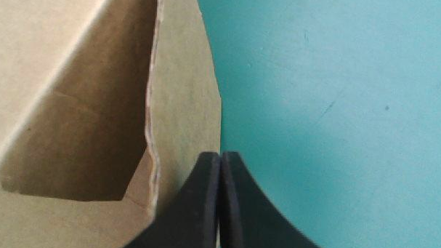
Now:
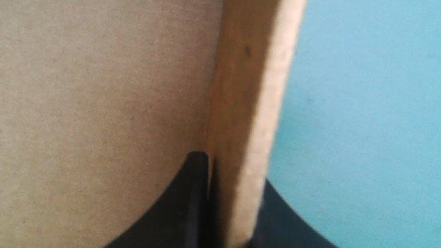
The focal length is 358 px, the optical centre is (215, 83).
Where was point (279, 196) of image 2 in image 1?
on the gripper
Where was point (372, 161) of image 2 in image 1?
[377, 31]
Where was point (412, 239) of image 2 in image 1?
[410, 86]
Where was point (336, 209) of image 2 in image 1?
[351, 64]
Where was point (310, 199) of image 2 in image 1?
[333, 57]
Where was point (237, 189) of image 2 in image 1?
moved
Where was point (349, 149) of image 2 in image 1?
[360, 24]
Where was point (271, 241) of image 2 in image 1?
on the gripper
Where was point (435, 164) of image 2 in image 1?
[425, 32]
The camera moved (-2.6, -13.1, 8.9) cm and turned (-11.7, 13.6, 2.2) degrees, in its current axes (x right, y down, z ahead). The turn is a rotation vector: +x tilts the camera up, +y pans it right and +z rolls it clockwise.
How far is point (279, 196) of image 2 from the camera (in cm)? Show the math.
Match in image 1: it moves with the camera, so can't triangulate
Depth by eye ≈ 9.1 cm
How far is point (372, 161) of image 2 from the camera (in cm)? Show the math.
Match in image 1: (377, 31)
Lens distortion: small
Corrected for the turn = (377, 31) rotated by (11.7, -13.6, -2.2) degrees = (285, -45)
Shift in y = -45 - 161 = -206 px
Pixels from centre = -45 - 83 = -128 px
Depth = (focal length · move down - pixels from centre · move ahead) / shift = (358 · (-13.1) - (-128) · 8.9) / (-206) = (-4689.8 - (-1139.2)) / (-206) = -3550.6 / (-206) = 17.2 cm
